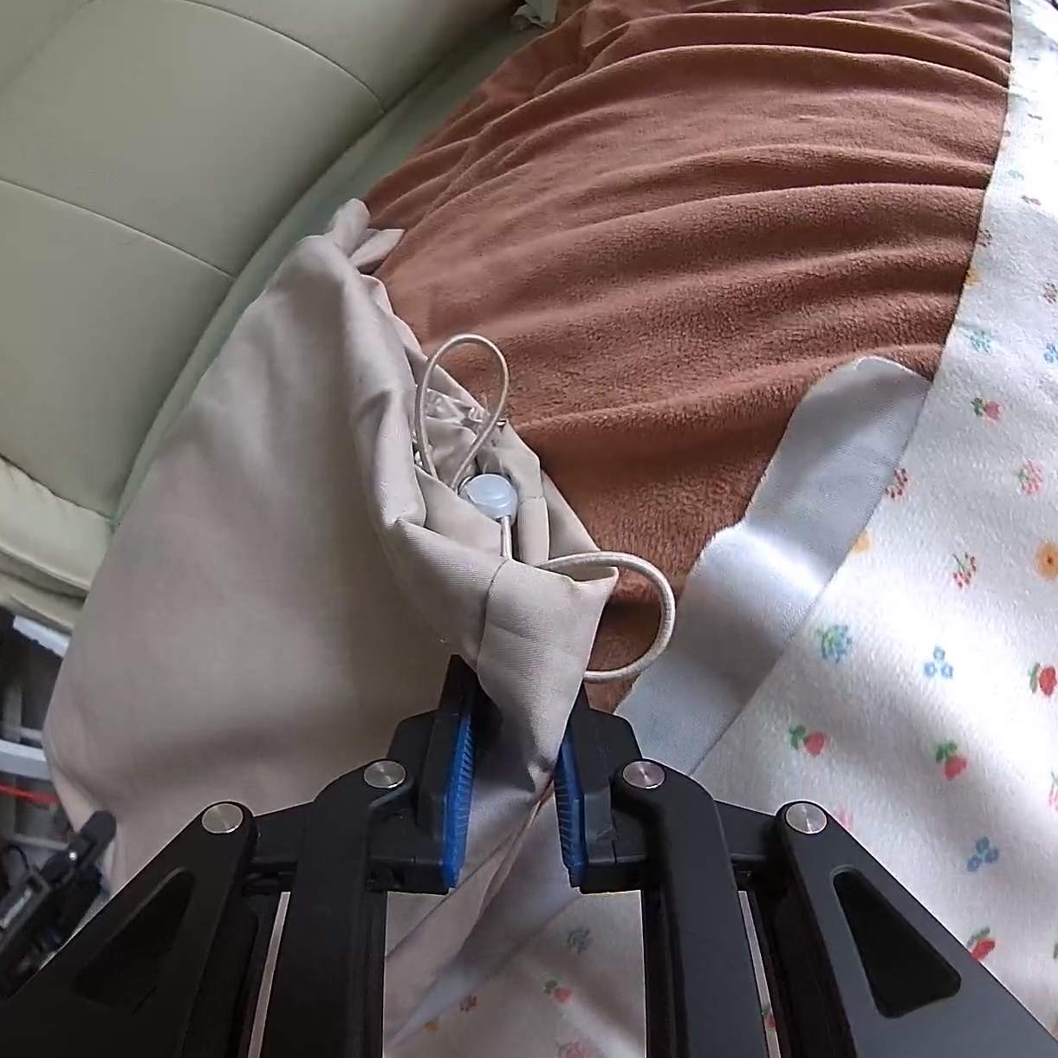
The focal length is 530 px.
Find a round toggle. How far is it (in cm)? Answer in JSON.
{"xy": [490, 496], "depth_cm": 12.1}
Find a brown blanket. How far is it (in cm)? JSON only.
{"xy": [723, 228], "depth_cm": 13.7}
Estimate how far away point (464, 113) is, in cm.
30.6
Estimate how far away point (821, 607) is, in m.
0.090
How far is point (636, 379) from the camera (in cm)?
13.4
